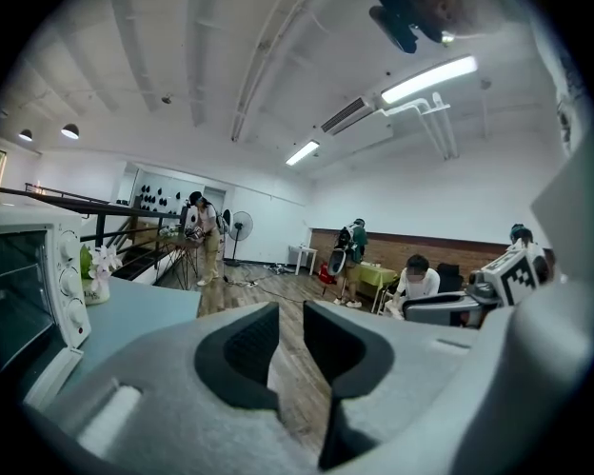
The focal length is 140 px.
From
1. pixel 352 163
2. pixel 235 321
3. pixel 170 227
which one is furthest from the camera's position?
pixel 352 163

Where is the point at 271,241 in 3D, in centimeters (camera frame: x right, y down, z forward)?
(-75.8, 11.6, 426.0)

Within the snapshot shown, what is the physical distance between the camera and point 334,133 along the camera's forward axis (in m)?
2.011

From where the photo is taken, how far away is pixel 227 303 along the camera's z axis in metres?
1.715

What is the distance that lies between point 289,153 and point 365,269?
367.6 cm

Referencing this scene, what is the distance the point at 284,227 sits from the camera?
14.554ft

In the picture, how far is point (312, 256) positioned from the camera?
14.257 feet

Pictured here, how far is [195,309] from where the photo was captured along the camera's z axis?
1.305 ft

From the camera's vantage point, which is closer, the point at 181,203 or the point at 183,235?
the point at 183,235

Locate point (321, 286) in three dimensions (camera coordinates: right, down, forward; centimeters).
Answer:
(55.6, 113.5, 317.9)

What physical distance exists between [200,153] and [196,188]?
5.114ft

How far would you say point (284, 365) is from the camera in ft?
3.137

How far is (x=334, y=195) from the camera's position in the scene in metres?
3.938

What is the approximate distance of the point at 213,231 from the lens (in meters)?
1.967

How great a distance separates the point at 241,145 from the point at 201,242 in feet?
10.913

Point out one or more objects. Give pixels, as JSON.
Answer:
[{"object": "oven", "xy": [29, 287]}]

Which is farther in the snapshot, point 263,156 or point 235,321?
point 263,156

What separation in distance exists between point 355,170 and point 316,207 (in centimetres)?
165.3
